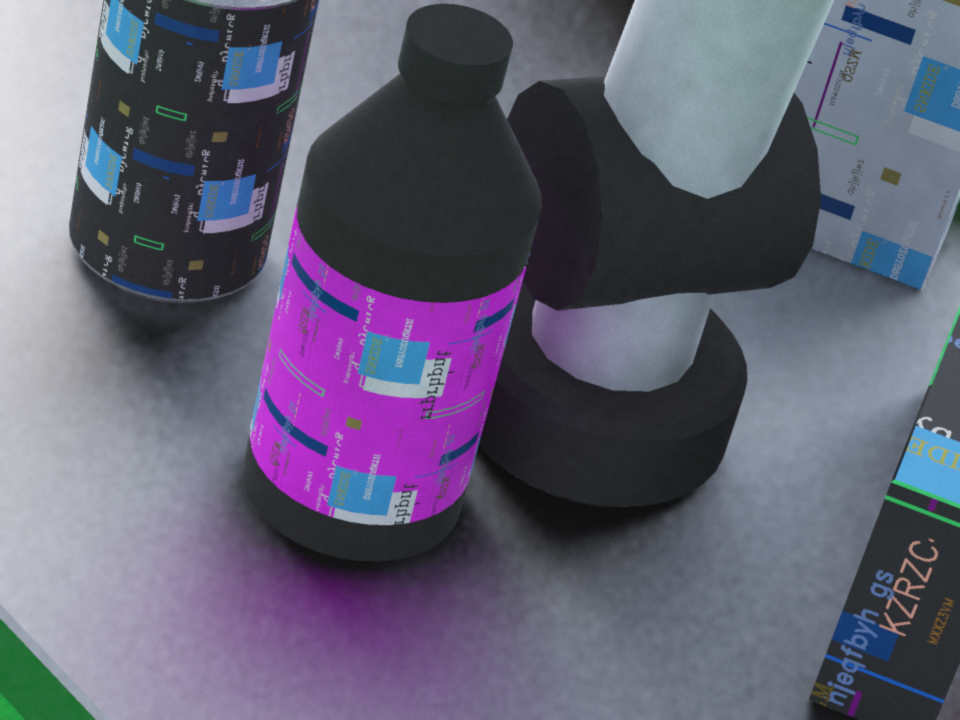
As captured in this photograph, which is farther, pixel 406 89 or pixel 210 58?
pixel 210 58

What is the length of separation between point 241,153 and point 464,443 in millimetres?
125

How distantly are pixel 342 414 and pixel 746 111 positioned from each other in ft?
0.478

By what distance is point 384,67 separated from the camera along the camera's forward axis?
1.152 meters

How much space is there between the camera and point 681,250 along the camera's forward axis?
3.050 ft

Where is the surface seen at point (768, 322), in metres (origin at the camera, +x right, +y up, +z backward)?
(0.099, 0.013, -1.078)

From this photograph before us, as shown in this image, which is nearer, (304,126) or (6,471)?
(6,471)

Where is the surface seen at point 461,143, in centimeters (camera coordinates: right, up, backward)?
(-0.5, 6.0, -86.8)

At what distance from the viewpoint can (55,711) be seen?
2.910ft

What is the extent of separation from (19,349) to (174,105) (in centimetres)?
9.2

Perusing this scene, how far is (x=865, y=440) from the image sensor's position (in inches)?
40.84

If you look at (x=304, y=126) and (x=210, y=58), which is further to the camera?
(x=304, y=126)

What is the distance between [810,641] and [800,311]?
167 millimetres

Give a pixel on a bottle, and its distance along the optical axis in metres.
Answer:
[395, 301], 0.880 metres

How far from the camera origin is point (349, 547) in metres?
0.938

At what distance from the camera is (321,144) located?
2.924 feet

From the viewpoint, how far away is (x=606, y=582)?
95.6 cm

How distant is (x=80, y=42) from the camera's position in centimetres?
112.4
